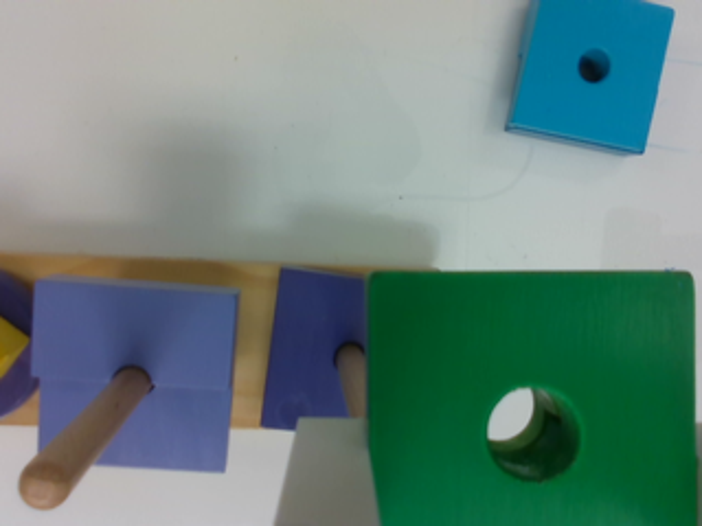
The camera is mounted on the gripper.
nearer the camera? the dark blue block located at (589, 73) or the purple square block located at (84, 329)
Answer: the purple square block
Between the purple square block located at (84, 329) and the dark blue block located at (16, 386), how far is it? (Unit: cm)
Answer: 7.9 cm
